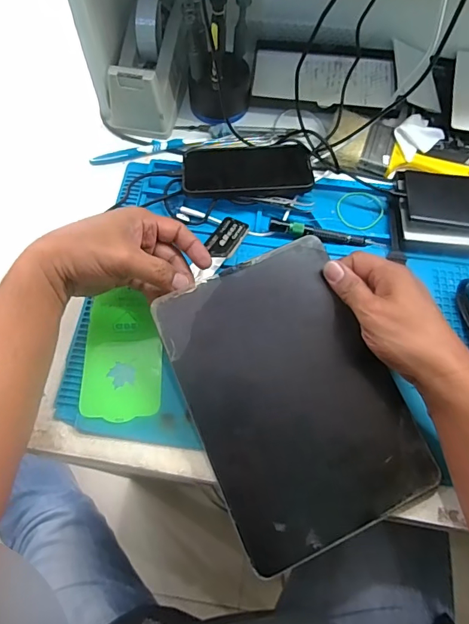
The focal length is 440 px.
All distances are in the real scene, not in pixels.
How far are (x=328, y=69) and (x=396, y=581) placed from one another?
0.630 m

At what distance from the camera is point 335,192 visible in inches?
20.52

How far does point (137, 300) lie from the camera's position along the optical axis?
0.457 metres

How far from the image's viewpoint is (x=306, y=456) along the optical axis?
39.4 cm

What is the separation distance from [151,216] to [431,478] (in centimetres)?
33.7

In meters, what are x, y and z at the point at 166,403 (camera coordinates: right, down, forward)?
(-0.065, 0.085, 0.422)

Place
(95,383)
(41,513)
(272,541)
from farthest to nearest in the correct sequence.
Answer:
(41,513) > (95,383) > (272,541)

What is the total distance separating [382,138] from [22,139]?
5.807 ft

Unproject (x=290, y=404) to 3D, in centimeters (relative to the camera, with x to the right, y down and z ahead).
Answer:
(4.9, 8.0, 40.0)

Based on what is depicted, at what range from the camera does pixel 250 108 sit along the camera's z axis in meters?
0.577

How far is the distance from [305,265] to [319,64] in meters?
0.343

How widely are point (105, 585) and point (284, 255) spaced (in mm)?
513

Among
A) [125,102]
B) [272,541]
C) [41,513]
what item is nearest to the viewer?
[272,541]

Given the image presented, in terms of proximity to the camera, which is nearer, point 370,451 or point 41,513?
point 370,451

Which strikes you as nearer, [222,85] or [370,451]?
[370,451]

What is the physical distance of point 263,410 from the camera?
0.398m

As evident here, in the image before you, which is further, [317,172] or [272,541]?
[317,172]

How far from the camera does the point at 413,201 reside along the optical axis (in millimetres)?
485

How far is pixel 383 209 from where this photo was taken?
511mm

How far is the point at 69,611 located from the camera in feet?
1.894

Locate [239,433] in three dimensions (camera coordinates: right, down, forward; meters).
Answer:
(0.004, 0.104, 0.393)

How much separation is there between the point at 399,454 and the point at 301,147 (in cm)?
34.9

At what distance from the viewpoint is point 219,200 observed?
0.493 m
